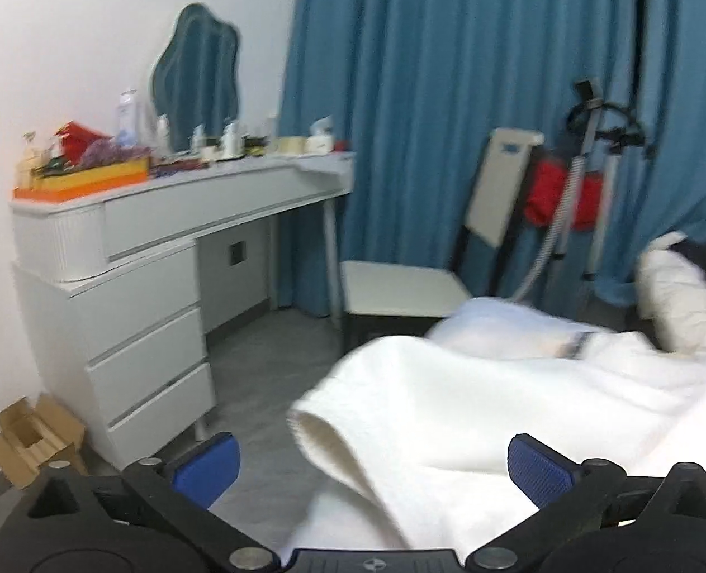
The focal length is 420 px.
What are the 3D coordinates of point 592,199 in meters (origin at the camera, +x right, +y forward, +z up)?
(0.814, 1.265, 0.322)

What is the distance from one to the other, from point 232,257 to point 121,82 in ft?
2.940

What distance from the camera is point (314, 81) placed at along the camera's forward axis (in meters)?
1.676

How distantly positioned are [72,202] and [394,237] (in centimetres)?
129.9

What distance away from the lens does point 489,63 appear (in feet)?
4.471

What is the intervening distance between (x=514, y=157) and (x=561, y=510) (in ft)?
3.978

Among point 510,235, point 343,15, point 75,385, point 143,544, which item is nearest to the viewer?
point 143,544

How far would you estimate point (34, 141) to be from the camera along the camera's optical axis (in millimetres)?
831

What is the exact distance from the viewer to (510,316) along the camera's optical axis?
1.913 ft

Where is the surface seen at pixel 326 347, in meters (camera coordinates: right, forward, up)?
(-0.118, 1.872, -0.270)

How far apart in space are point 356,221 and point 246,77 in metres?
0.771

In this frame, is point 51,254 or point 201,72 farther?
point 201,72

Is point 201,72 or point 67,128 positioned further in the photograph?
point 201,72

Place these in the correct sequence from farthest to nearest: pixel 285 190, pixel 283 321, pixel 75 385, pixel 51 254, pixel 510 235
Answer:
pixel 283 321 > pixel 285 190 > pixel 510 235 > pixel 75 385 > pixel 51 254

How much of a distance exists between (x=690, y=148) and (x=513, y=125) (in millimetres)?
691

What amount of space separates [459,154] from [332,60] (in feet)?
2.236

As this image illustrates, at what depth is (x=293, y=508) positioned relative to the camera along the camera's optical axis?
1059mm

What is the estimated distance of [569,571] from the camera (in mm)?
48

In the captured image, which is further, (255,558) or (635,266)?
(635,266)

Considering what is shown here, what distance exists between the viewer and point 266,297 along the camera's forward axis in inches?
80.05

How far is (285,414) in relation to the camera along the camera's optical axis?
143.5cm

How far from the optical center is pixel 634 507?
0.070m

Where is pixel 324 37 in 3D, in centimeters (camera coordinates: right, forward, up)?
(-13.1, 158.6, 107.9)
